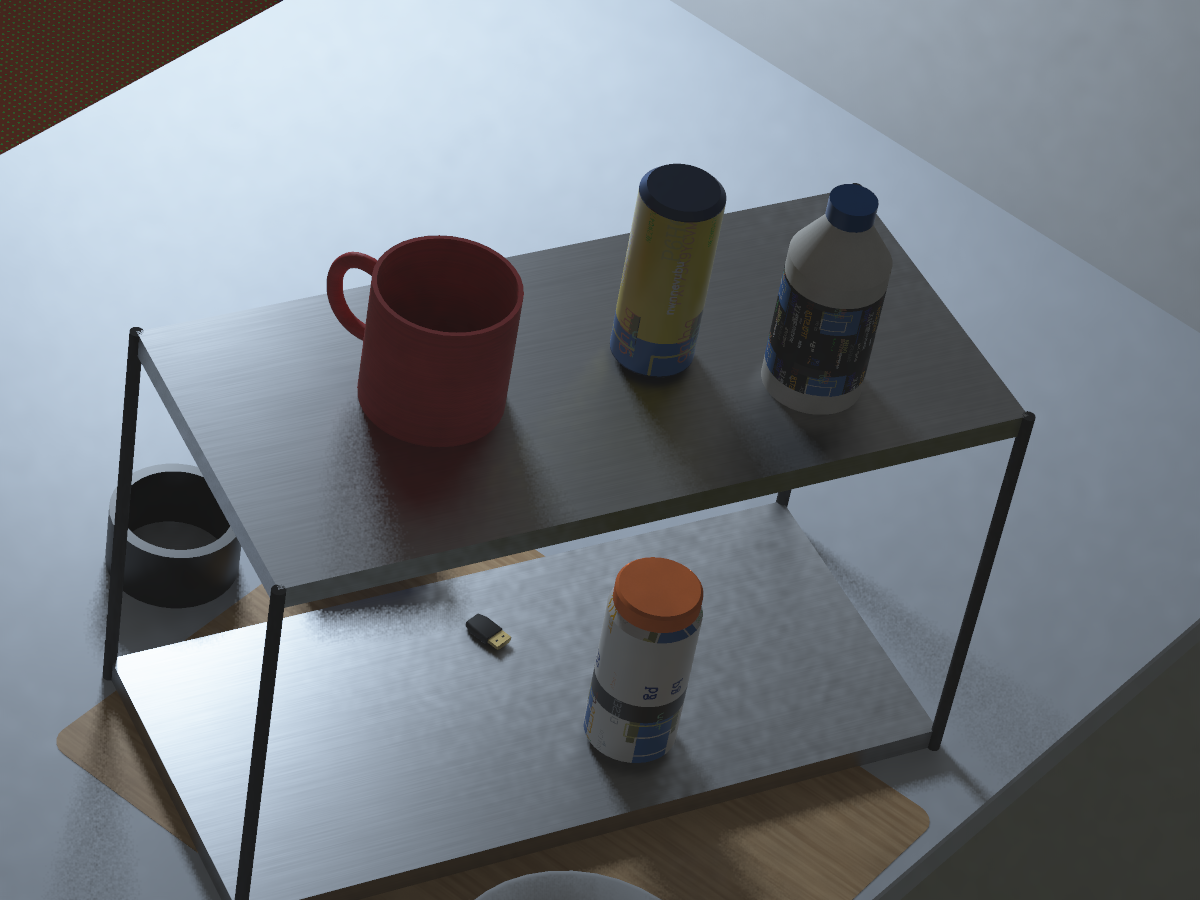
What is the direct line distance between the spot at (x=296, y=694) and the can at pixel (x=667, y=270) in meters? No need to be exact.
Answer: approximately 0.4 metres
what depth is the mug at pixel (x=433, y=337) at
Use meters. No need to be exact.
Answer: approximately 2.3 metres
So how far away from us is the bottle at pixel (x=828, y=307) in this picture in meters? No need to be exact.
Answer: approximately 2.4 metres
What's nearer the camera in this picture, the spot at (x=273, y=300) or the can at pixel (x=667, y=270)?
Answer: the can at pixel (x=667, y=270)
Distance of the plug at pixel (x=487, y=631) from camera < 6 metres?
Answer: yes
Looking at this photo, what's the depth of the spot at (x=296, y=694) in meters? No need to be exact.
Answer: approximately 2.6 metres
